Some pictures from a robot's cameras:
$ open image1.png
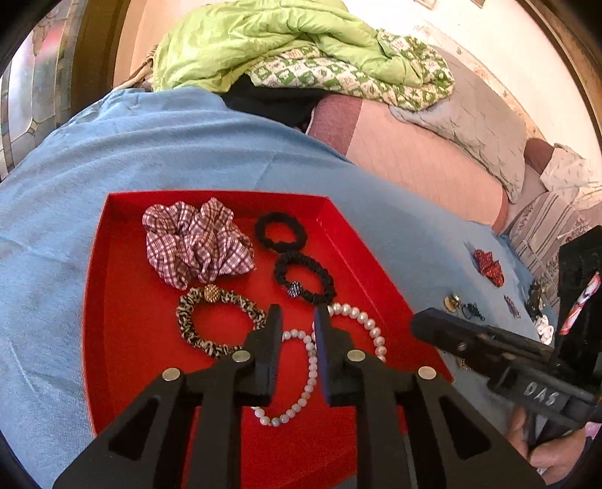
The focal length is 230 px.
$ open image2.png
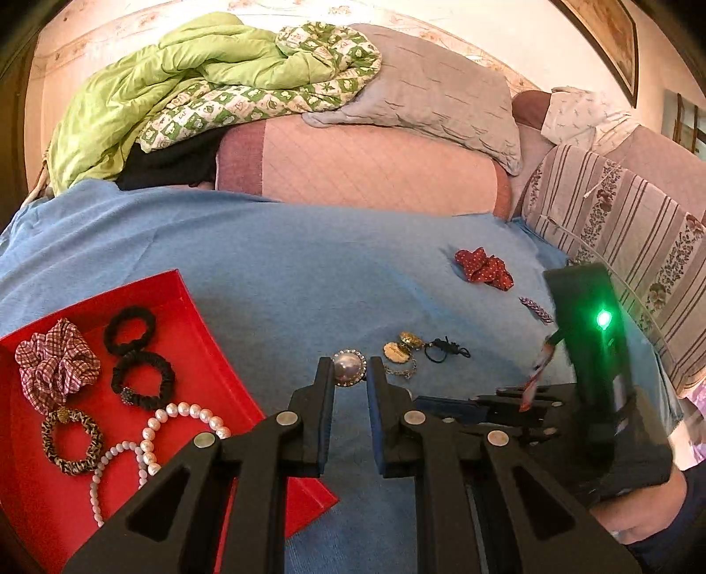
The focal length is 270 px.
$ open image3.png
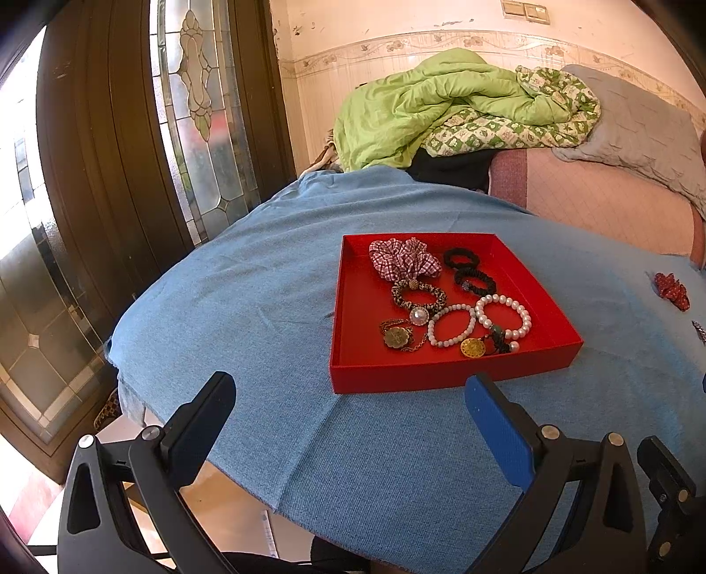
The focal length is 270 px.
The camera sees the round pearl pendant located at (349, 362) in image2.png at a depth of 12.3 cm.
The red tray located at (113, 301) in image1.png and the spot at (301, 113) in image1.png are 58.7 cm apart.
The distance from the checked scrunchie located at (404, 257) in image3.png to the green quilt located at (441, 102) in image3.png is 61.1 cm.
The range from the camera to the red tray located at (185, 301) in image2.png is 21.6 cm.
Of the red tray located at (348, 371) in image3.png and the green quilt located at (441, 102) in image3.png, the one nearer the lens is the red tray.
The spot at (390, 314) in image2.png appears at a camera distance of 28.8 cm.
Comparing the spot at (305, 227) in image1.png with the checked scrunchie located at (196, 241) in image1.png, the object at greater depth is the spot at (305, 227) in image1.png.
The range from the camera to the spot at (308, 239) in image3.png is 44.9 cm.
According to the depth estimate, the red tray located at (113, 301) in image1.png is 12.2 cm from the camera.
